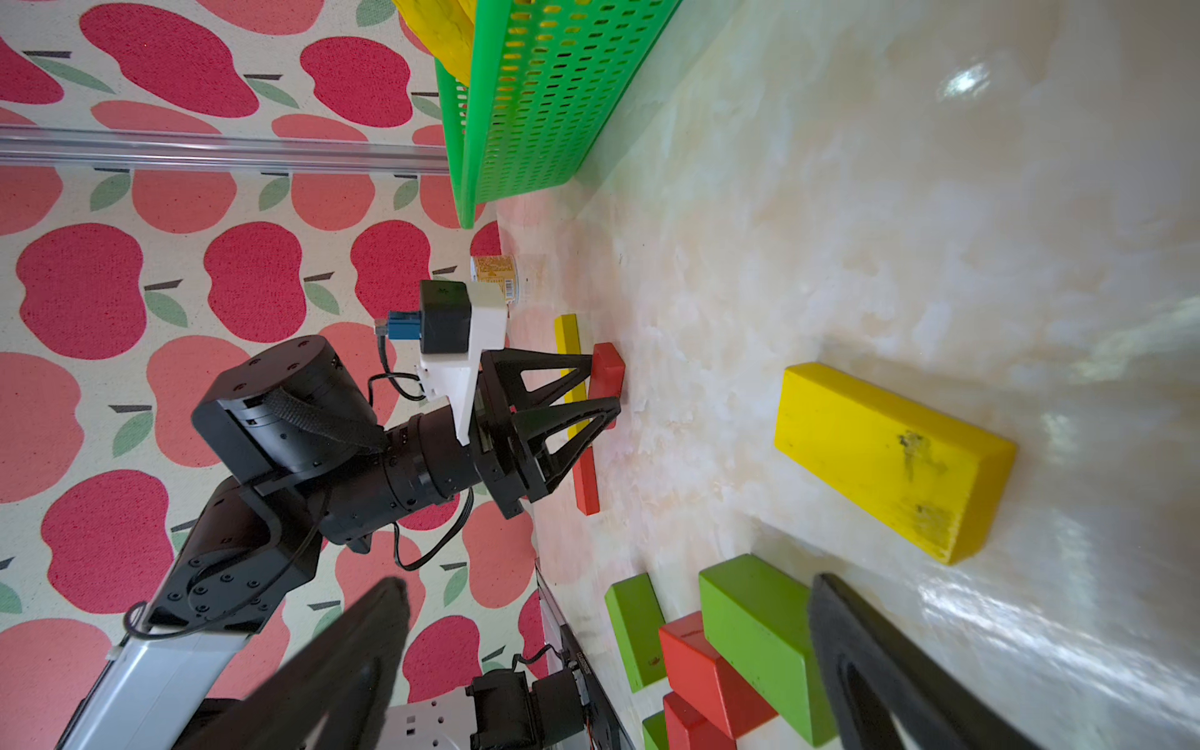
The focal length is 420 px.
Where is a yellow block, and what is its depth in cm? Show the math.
Position in the image: (919, 467)
Endpoints: (863, 508), (908, 400)
Size in pixels = √((908 − 863)² + (508 − 400)²) = 117 px
Actual size ≈ 3.2 cm
Depth = focal length × actual size ÷ size in pixels = 420 × 3.2 ÷ 117 = 11.5 cm
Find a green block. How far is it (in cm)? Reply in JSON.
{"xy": [752, 602], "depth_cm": 16.5}
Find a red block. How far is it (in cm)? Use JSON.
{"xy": [702, 675], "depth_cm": 19.8}
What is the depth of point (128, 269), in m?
0.650
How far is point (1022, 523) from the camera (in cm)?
10.3
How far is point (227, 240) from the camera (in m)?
0.699
